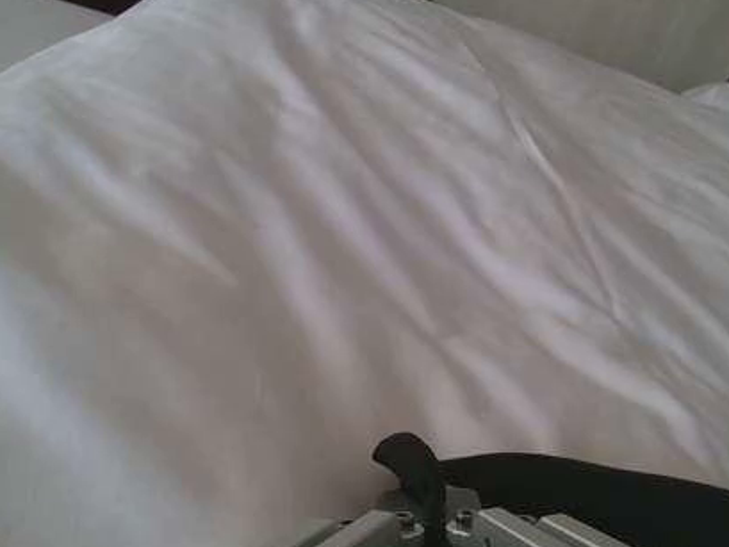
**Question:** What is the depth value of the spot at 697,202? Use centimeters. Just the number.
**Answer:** 63.7

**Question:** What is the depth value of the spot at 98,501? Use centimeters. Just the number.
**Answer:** 17.0

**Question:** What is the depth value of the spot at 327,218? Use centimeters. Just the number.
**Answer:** 37.5

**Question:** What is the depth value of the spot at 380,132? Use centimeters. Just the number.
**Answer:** 53.3

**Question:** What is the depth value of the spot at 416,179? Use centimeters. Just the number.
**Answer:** 47.2

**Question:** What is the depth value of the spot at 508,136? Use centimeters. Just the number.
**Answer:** 61.7

